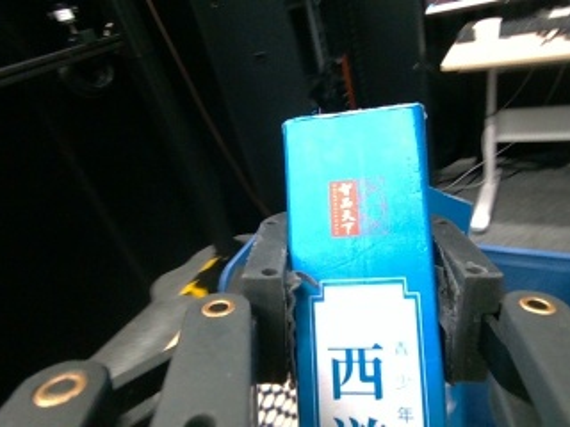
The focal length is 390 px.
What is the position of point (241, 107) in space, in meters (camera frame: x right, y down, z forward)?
(-0.169, -0.422, 1.562)

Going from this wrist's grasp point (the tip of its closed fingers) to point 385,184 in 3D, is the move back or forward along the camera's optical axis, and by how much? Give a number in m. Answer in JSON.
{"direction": "back", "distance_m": 0.031}

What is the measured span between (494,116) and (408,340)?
191.2 centimetres

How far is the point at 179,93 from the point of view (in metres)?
1.481

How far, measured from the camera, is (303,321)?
0.271 feet

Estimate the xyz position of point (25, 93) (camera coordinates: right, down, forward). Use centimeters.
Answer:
(-75.6, -35.4, 120.3)

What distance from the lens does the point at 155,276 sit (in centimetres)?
166.5

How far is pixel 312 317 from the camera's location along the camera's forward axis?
0.082 m

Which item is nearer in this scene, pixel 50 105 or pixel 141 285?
pixel 50 105

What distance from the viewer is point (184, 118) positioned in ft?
4.967

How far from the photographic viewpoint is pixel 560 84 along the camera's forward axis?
1692 millimetres

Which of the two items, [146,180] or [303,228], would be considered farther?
[146,180]

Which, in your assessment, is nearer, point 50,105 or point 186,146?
point 50,105

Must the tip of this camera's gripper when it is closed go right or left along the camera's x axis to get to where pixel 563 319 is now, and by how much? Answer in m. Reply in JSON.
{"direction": "right", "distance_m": 0.027}

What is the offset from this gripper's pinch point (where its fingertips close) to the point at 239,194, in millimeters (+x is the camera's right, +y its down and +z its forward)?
(-209, -87, 1578)

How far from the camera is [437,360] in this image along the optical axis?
3.00 inches

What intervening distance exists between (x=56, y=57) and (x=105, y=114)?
25.0cm

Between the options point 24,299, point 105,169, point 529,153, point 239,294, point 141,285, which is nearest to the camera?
point 239,294

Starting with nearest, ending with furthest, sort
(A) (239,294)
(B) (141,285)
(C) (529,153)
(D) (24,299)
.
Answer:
(A) (239,294) → (D) (24,299) → (B) (141,285) → (C) (529,153)

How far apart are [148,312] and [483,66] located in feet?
5.011

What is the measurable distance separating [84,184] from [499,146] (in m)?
1.918

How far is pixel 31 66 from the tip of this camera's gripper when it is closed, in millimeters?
1326

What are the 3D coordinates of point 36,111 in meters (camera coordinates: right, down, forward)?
(-0.745, -0.309, 1.233)

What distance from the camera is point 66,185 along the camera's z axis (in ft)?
4.363

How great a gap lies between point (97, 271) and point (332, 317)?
153.5cm

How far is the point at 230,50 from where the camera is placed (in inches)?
58.43

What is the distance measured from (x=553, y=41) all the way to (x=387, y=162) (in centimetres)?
149.5
